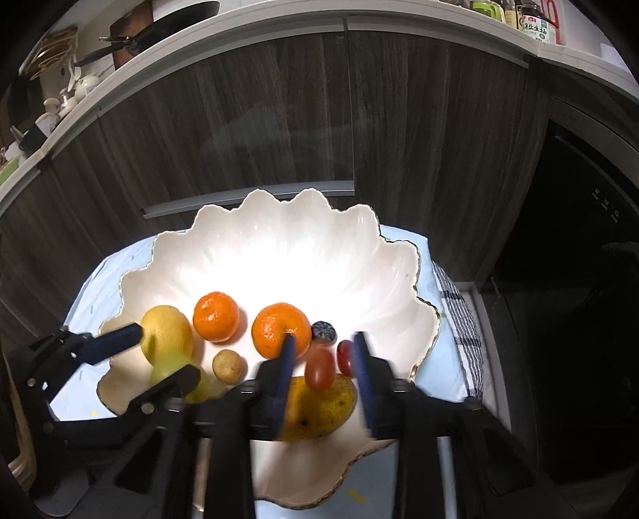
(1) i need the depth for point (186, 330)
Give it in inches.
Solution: Depth: 7.4in.
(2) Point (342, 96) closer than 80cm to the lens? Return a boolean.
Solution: true
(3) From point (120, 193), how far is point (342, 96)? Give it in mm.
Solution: Best guess: 632mm.
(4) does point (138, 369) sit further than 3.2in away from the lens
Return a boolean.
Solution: true
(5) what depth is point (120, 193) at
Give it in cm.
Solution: Roughly 49.4cm.
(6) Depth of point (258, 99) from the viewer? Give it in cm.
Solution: Looks like 35.0cm.
